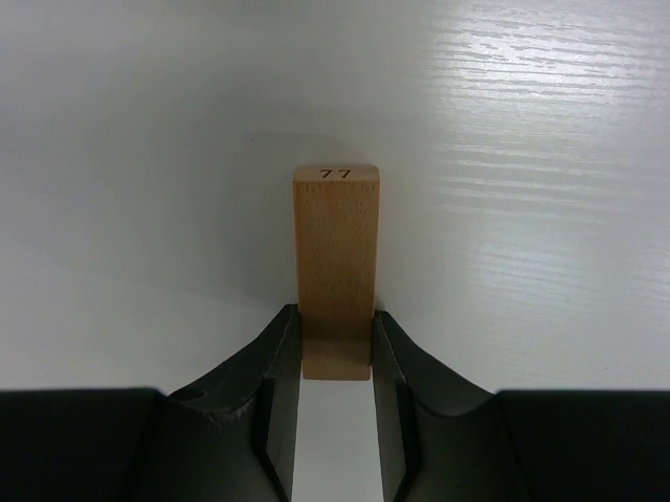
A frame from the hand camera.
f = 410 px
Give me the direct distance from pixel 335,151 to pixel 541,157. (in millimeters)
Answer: 60 mm
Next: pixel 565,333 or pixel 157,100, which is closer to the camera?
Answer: pixel 157,100
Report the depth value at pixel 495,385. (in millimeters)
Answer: 161 mm
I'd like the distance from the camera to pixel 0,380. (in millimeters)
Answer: 186 mm
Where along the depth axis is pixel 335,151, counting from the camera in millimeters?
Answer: 122 mm
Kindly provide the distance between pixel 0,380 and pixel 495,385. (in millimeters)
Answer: 218 mm
